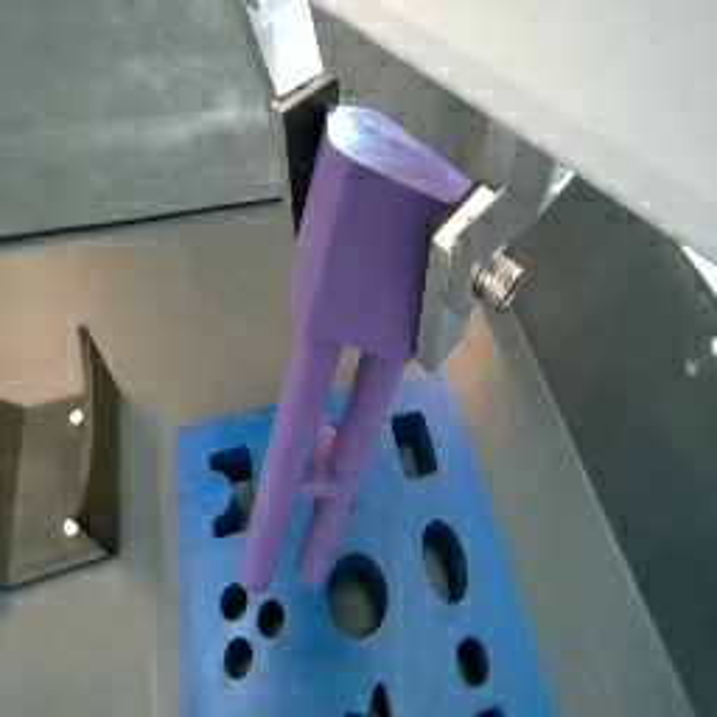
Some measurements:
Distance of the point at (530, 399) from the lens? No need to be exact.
44 centimeters.
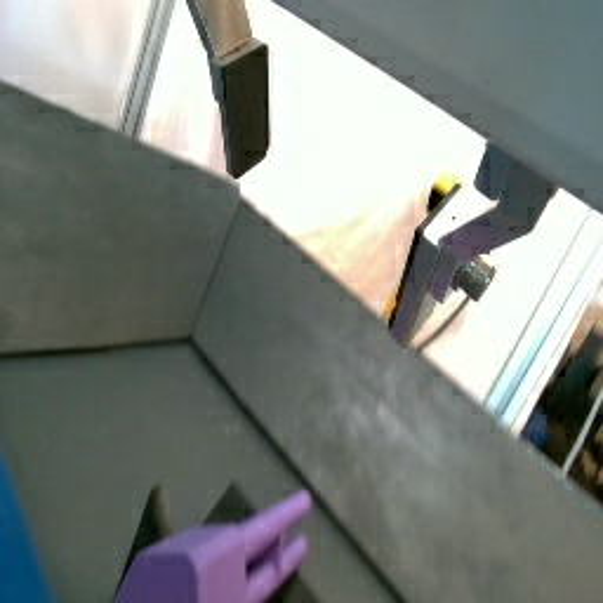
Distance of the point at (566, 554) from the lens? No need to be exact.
38 centimeters.
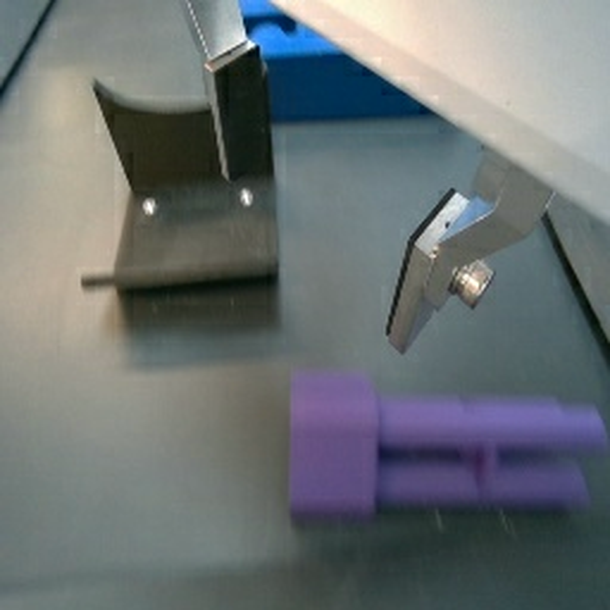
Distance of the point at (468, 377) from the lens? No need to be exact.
23 centimeters.
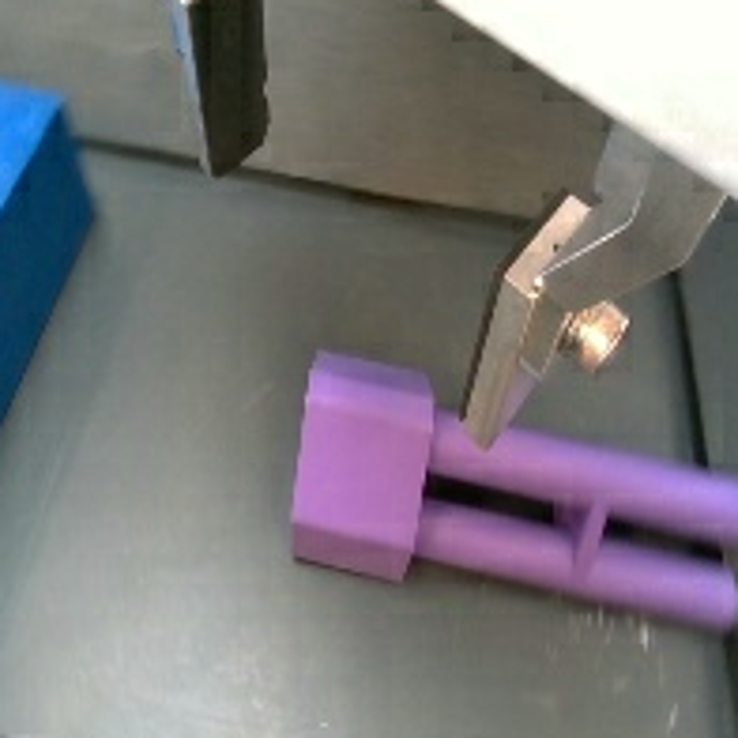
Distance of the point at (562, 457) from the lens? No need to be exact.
19 centimeters.
